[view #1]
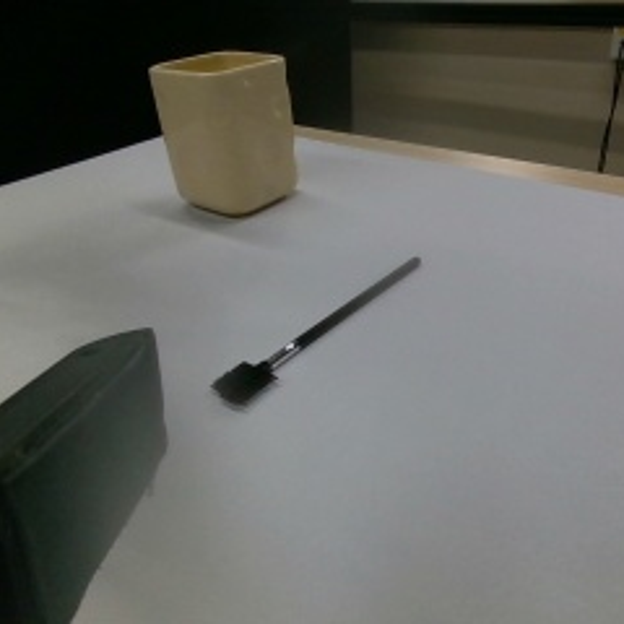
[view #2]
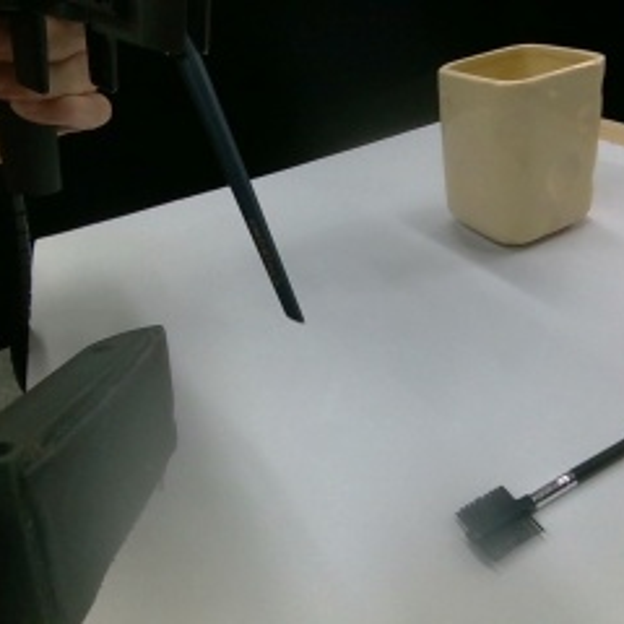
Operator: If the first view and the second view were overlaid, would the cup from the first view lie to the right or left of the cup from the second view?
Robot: left
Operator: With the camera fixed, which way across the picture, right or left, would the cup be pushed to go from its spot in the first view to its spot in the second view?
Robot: right
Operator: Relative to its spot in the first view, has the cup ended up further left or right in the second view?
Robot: right
